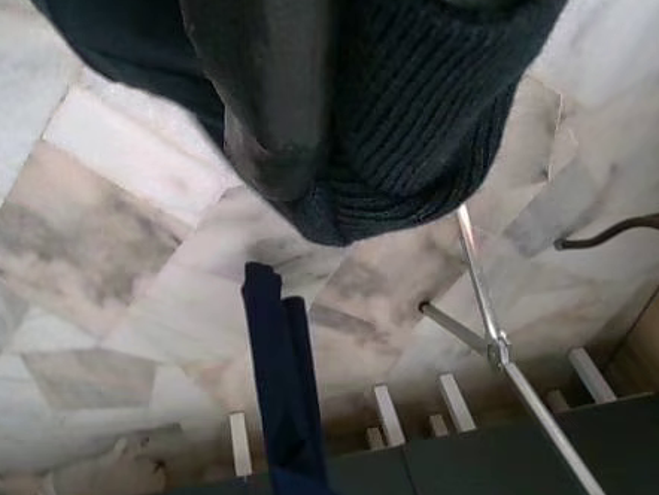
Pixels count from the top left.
Question: Estimate the distance between the camera and the point at (310, 312).
Answer: 130.1 centimeters

Question: Which is closest to the camera between the point at (203, 324) and the point at (170, 210)?
Answer: the point at (170, 210)

Question: How much farther into the scene does the point at (583, 224) lie than the point at (145, 269)?
Answer: 20.9 centimeters

Question: Any idea how far the point at (170, 210) is from the point at (583, 224)?
Answer: 85.9 centimeters

Question: Need depth of the point at (292, 333) from the camera.
Answer: 105.3 centimeters

